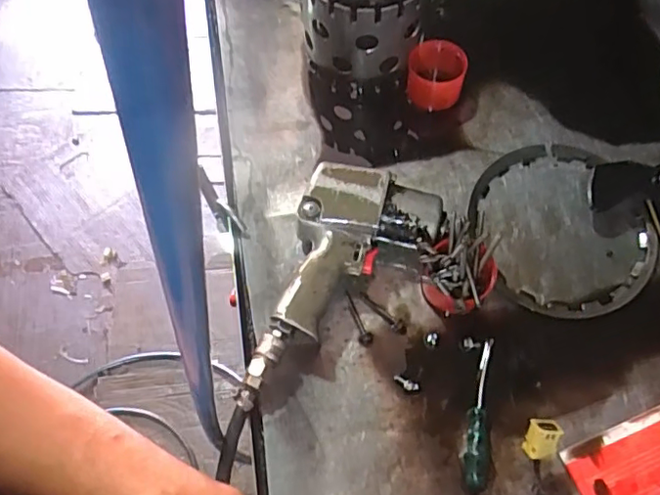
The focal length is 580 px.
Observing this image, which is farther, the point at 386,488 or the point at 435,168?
the point at 435,168

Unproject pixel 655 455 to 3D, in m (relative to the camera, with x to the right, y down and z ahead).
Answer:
(0.287, 0.183, 0.510)

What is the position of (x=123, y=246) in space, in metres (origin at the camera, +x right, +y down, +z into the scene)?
(-0.549, -0.004, 1.565)

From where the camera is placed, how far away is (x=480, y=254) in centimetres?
56.8

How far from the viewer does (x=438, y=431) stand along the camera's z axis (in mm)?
532

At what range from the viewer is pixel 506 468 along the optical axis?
520mm

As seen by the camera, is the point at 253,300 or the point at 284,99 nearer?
the point at 253,300

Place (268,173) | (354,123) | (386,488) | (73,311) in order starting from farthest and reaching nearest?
(73,311), (354,123), (268,173), (386,488)

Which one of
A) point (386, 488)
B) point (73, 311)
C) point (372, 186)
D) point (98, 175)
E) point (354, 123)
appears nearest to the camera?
point (386, 488)

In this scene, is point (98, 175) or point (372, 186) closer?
point (372, 186)

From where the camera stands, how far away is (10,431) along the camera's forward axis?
33.4 cm

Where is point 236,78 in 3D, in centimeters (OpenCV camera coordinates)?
(-11.1, -20.0, 69.4)

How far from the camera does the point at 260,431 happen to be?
1.683ft

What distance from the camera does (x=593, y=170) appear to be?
0.636 meters

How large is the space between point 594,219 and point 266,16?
0.487 m

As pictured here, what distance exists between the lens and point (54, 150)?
1.758 m

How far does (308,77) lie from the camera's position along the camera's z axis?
76.8 centimetres

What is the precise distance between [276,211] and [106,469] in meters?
0.340

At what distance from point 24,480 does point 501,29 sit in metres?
1.277

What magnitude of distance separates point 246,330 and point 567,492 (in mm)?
323

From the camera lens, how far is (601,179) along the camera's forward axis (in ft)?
2.052

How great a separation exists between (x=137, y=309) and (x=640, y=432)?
1217 millimetres

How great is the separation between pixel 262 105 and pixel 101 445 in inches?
17.44
